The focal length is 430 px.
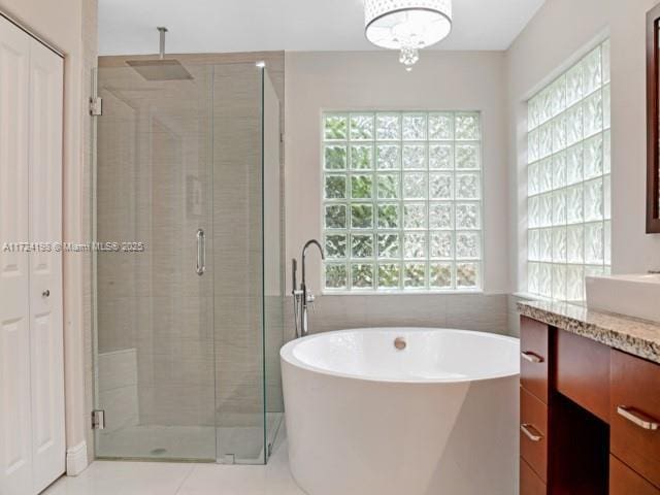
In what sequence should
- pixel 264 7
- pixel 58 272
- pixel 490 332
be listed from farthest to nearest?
pixel 490 332, pixel 264 7, pixel 58 272

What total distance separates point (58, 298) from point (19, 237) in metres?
0.40

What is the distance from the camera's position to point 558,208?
2.53 metres

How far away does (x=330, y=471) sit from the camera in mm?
1939

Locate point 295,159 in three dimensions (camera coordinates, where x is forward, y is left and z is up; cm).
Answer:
(313, 25, 64)

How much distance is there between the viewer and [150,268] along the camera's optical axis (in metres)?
2.47

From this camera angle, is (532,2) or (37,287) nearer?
(37,287)

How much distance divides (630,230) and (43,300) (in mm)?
2630

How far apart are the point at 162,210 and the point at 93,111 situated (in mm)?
648

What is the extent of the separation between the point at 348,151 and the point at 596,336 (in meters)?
2.42

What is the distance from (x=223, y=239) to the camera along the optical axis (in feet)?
7.98

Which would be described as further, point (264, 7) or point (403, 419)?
point (264, 7)

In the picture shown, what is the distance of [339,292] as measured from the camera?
315cm

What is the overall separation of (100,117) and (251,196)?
3.11 ft

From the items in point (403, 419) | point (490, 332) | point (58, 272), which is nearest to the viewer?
point (403, 419)

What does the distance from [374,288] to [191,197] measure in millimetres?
1454

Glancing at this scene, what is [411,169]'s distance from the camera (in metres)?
3.19

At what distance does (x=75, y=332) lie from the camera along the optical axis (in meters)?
2.24

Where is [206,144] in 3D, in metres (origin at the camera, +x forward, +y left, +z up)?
(2.45, 0.70, 0.58)

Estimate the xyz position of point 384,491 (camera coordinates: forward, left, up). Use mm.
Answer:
(1852, -231, -1042)

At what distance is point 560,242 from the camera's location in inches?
98.3

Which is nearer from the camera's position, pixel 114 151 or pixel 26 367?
pixel 26 367

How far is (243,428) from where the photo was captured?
2.44m
